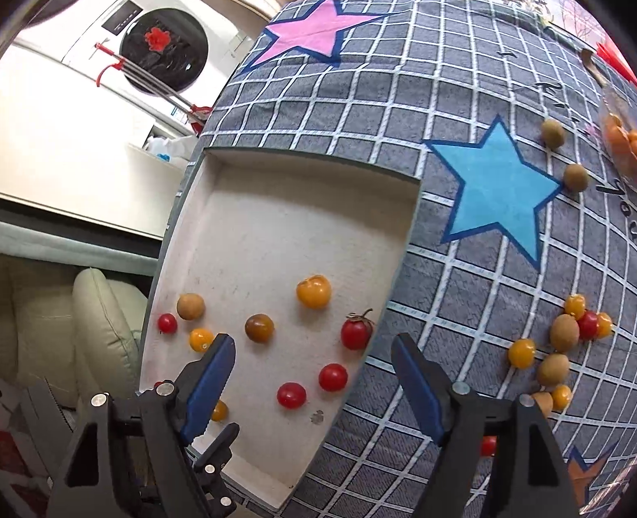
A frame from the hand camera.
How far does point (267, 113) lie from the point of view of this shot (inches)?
Somewhere near 9.7 in.
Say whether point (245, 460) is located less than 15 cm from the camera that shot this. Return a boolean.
false
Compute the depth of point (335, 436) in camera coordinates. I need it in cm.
About 16.9 cm.
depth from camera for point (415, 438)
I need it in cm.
About 14.8 cm from the camera.
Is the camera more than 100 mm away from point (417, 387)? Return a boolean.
false
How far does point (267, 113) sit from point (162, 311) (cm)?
The distance is about 24.8 cm.
